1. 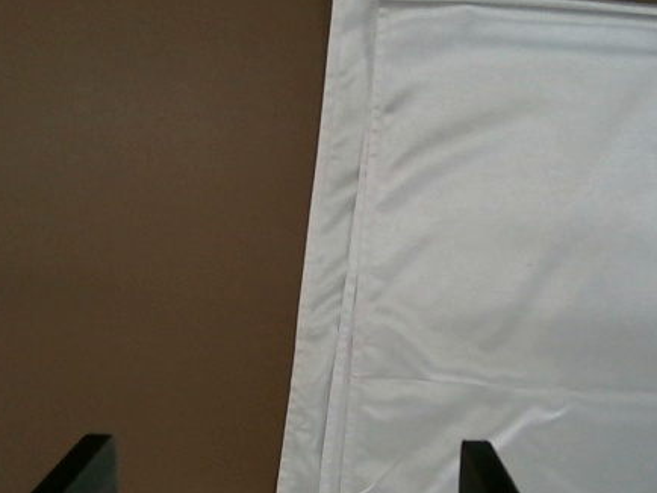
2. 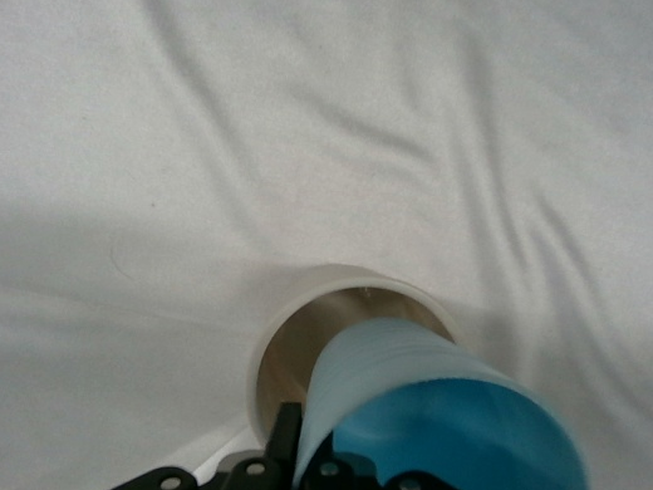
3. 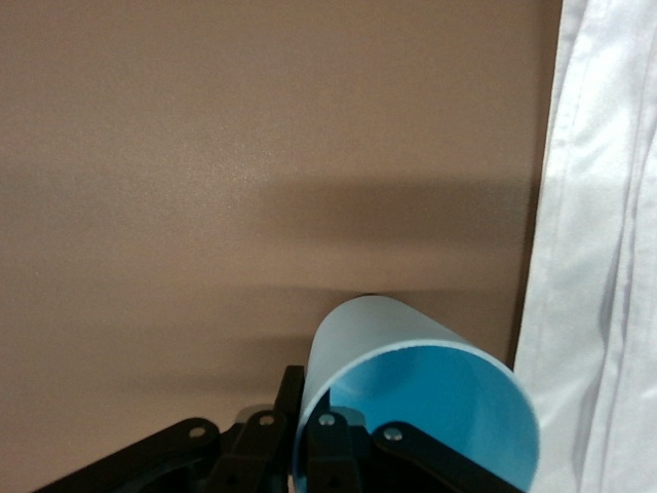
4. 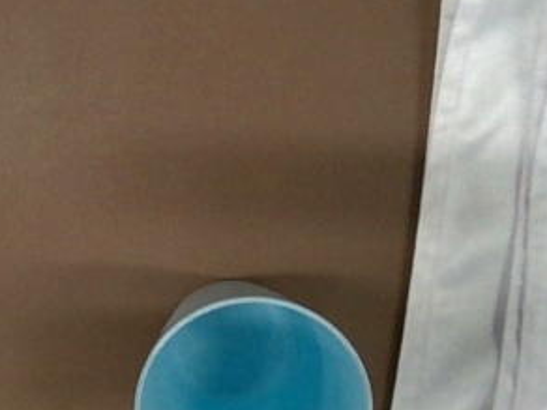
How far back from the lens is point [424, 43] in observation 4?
32.0 cm
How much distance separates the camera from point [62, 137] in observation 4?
29.9 cm
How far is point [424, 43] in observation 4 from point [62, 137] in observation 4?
15.8 cm
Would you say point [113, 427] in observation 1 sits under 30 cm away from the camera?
no
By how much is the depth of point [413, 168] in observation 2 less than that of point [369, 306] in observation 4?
5.1 cm
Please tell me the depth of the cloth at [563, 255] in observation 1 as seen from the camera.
55.2 cm
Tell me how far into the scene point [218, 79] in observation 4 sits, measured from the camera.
30.8 cm
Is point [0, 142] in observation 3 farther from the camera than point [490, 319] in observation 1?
no
